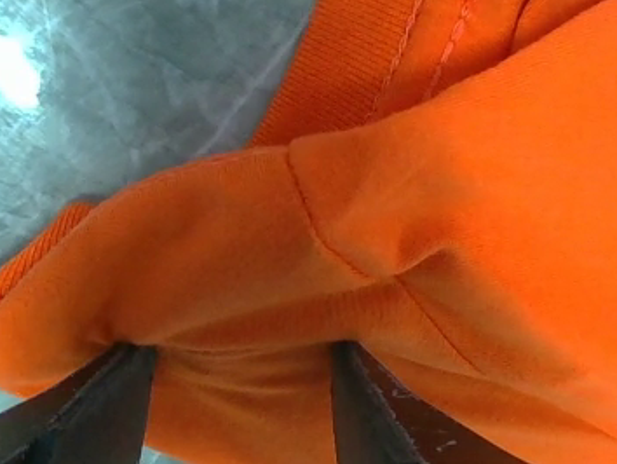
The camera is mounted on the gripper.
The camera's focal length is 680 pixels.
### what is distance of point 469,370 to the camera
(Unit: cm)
Approximately 14.6 cm

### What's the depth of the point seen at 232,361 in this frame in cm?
Approximately 14.6 cm

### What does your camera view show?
A close-up of bunched orange fabric with visible seams, lying on a grey mottled surface, with my dark gripper fingers at the bottom edge.

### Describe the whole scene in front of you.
Bright orange cloth, with seams and a ribbed section, fills most of the view and is rumpled into folds. Part of a smooth grey surface with pale marbled streaks and a bright glare spot shows at the upper left. The two dark fingers of my gripper reach in from the bottom edge, up against the cloth.

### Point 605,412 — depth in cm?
Approximately 15.4 cm

